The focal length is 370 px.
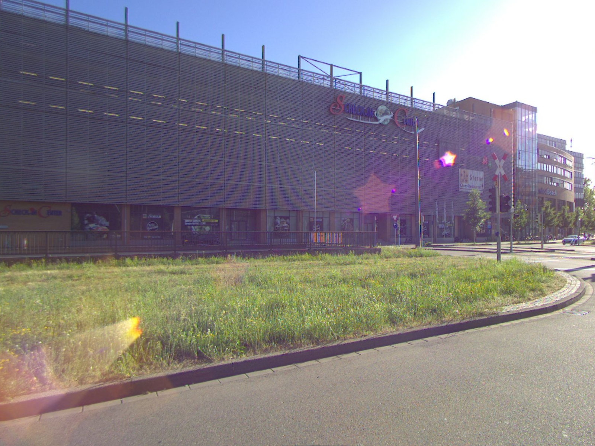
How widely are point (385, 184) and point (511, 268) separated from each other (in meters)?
47.3

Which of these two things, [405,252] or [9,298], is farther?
[405,252]

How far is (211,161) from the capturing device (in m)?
45.3

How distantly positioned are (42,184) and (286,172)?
26730 millimetres

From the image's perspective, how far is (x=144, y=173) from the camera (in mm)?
41782

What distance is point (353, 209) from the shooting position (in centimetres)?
5481

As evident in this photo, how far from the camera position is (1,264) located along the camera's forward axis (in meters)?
14.2

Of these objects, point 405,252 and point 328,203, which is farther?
point 328,203

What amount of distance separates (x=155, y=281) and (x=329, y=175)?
45034mm

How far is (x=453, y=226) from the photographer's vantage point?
65.5 metres

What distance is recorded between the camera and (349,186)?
54561mm

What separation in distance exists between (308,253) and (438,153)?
166 feet

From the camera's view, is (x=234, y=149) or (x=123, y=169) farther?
(x=234, y=149)

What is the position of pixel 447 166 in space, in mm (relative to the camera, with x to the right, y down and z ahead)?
(27026, -9730, 64096)

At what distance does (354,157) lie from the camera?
54.8 m

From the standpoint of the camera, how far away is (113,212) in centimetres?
4105

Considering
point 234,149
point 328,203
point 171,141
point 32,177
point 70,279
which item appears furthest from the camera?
point 328,203

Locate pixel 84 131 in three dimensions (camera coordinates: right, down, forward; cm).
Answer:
(-2185, -903, 3940)

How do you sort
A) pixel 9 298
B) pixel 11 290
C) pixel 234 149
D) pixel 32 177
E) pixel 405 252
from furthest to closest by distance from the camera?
pixel 234 149, pixel 32 177, pixel 405 252, pixel 11 290, pixel 9 298

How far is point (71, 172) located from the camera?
127ft

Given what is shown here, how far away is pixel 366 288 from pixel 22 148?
40909 mm

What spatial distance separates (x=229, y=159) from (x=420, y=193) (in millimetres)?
32945

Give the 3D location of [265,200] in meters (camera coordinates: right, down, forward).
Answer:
(-4.13, -2.77, 48.37)
